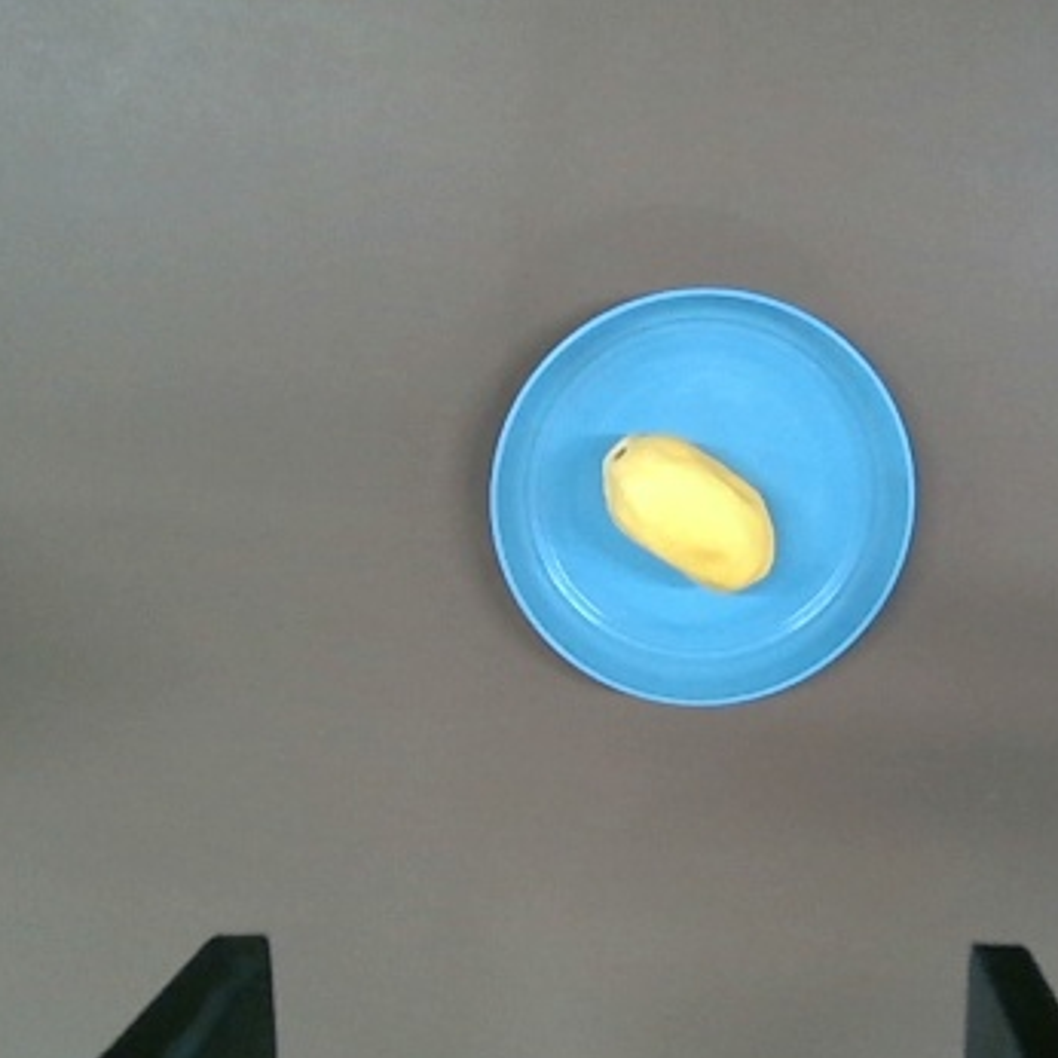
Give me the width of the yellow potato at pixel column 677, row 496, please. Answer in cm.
5.0 cm
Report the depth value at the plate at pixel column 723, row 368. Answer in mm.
557 mm
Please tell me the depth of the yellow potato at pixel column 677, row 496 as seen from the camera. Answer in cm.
51.5 cm
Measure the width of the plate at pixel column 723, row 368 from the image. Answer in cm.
20.0 cm
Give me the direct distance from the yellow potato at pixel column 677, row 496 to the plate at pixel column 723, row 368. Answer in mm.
77 mm
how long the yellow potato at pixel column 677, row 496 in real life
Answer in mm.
89 mm
